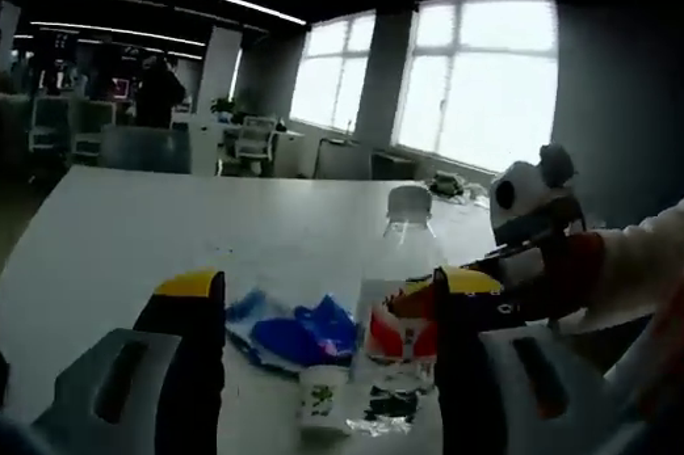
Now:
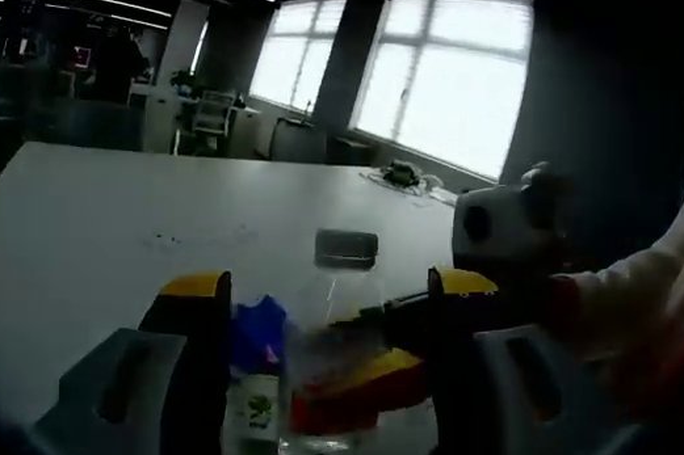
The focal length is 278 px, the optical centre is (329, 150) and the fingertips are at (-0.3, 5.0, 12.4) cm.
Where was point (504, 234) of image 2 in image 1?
[526, 195]
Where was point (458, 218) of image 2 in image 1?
[492, 196]
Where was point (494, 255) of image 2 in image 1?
[520, 214]
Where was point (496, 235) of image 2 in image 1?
[520, 197]
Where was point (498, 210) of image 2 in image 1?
[520, 178]
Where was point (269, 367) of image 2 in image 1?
[329, 358]
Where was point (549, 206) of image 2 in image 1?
[565, 169]
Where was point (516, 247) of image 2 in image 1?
[536, 205]
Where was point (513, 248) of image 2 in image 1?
[534, 206]
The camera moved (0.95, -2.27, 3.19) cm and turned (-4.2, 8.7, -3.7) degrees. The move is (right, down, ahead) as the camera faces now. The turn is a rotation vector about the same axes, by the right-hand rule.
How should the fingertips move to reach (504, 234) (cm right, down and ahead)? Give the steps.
Same point in image 1: (526, 195)
Lens distortion: noticeable, but triangulation still works here
Without the rotation = (526, 195) rotated by (4.2, -8.7, 3.7) degrees = (465, 181)
Parallax in y = 181 − 234 = -53 px
Pixels from centre = 181 − 150 = 31 px
Depth = (focal length × move down − pixels from centre × move ahead) / parallax = (278 × (-2.27) − 31 × 3.19) / (-53) = (-631.06 − 98.89) / (-53) = -729.95 / (-53) = 13.8 cm
Right of the camera ≈ 10.6 cm
Down from the camera ≈ 5.1 cm
Offset = (right, down, depth) − fingertips = (10.6, 5.1, 13.8) − (-0.3, 5.0, 12.4) = (10.9, 0.1, 1.4) cm
Would closing now pinch that exact spot? no
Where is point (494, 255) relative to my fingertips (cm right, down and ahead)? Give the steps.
Same point in image 1: (520, 214)
Lens distortion: noticeable, but triangulation still works here
Without the rotation = (520, 214) rotated by (4.2, -8.7, 3.7) degrees = (458, 198)
Parallax in y = 198 − 255 = -57 px
Pixels from centre = 198 − 150 = 48 px
Depth = (focal length × move down − pixels from centre × move ahead) / parallax = (278 × (-2.27) − 48 × 3.19) / (-57) = (-631.06 − 153.12) / (-57) = -784.18 / (-57) = 13.8 cm
Right of the camera ≈ 10.0 cm
Down from the camera ≈ 6.3 cm
Offset = (right, down, depth) − fingertips = (10.0, 6.3, 13.8) − (-0.3, 5.0, 12.4) = (10.3, 1.3, 1.4) cm
Would closing now pinch that exact spot? no
